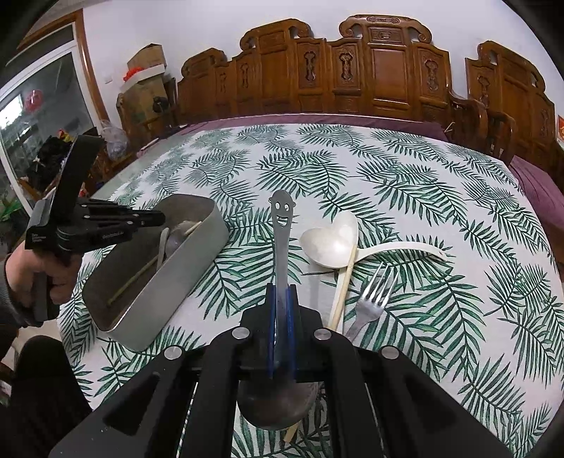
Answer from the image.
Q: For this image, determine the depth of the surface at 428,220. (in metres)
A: 0.246 metres
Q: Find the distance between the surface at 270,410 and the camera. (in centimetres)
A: 7.6 centimetres
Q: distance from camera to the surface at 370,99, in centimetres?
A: 93.1 centimetres
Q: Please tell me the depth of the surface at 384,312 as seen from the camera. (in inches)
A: 7.0 inches
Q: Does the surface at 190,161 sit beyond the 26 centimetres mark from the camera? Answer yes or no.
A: yes
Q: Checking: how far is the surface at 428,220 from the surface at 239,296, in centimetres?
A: 26.2 centimetres
